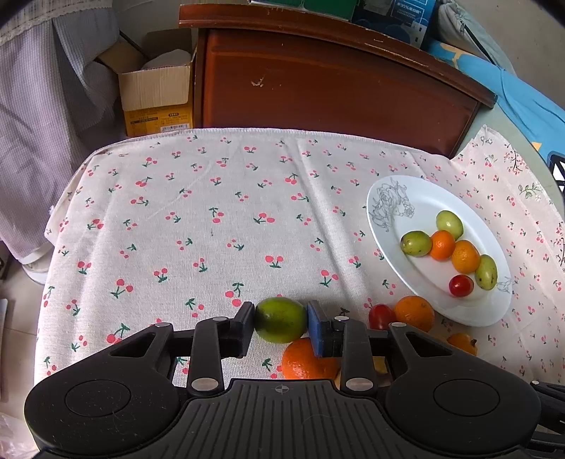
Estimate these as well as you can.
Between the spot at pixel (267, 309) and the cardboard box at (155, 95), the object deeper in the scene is the cardboard box at (155, 95).
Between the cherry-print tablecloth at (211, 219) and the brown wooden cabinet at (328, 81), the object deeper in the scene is the brown wooden cabinet.
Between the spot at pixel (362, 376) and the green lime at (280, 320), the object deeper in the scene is the green lime at (280, 320).
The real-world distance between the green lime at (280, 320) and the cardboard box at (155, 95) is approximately 41.4 cm.
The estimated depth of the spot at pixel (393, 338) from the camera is 8.5 cm.
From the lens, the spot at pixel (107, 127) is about 36.3 cm away.
